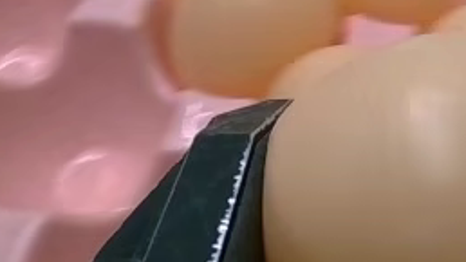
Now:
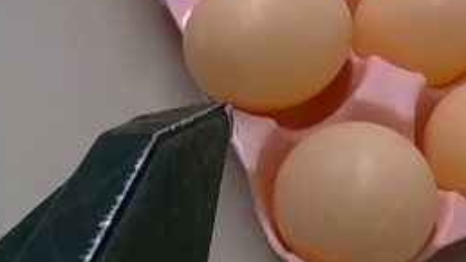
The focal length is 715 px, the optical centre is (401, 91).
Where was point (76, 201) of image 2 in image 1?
on the gripper
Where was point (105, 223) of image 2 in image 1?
on the gripper
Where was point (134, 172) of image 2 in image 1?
on the gripper
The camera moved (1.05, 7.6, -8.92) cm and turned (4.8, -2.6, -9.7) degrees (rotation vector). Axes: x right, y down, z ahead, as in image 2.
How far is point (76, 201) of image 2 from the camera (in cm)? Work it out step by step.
In image 1: it moves with the camera, so can't triangulate
Depth ≈ 6.5 cm
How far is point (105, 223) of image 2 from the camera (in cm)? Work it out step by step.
In image 1: it moves with the camera, so can't triangulate
Depth ≈ 6.3 cm
